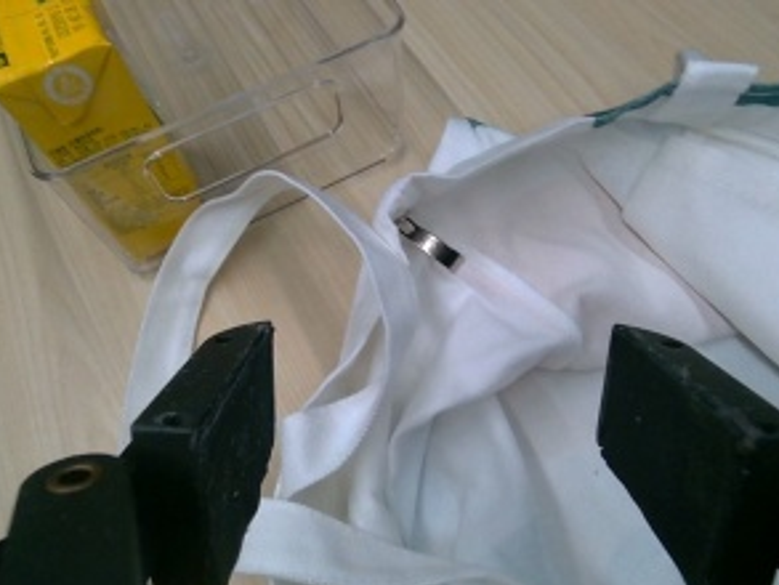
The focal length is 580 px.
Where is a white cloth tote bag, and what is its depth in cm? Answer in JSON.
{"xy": [716, 216], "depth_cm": 22.8}
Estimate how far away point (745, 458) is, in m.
0.07
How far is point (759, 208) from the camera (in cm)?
22.4
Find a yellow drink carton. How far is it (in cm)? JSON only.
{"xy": [65, 86], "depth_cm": 18.8}
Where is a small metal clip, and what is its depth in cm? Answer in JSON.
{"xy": [416, 232], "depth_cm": 24.3}
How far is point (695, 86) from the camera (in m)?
0.21
